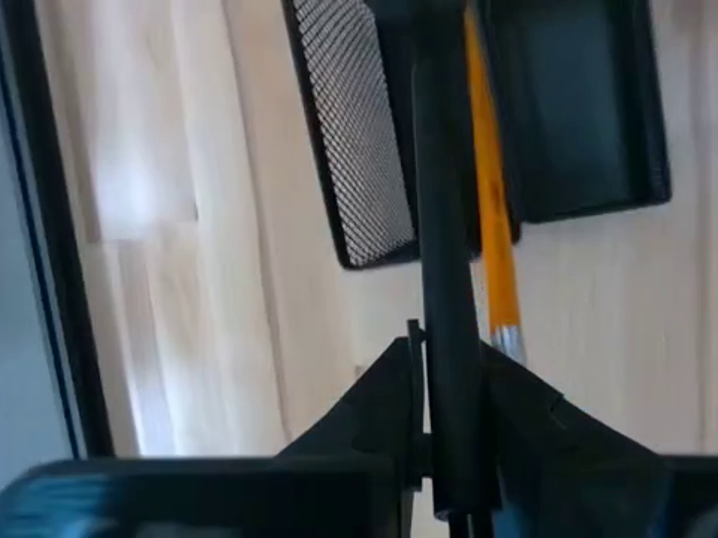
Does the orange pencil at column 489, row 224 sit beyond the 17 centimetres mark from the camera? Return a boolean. False
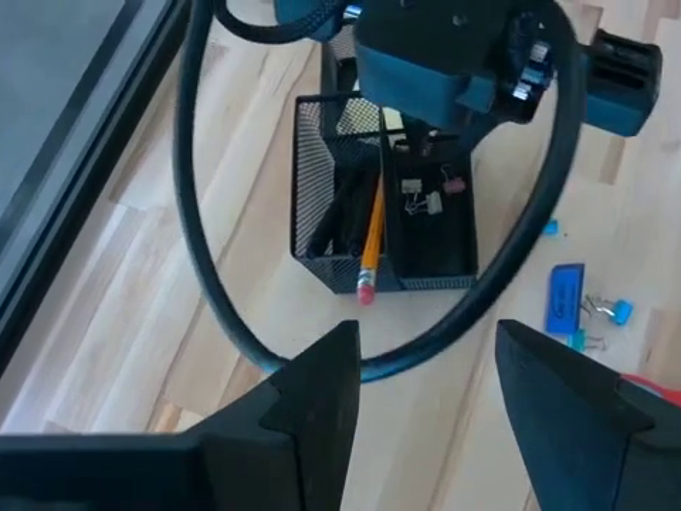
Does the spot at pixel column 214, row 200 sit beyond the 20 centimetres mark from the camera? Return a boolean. True
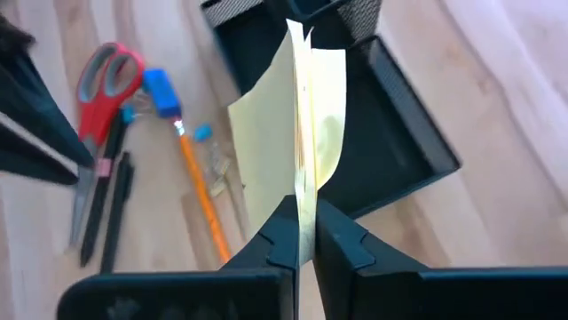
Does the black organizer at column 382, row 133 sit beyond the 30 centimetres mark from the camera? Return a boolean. False
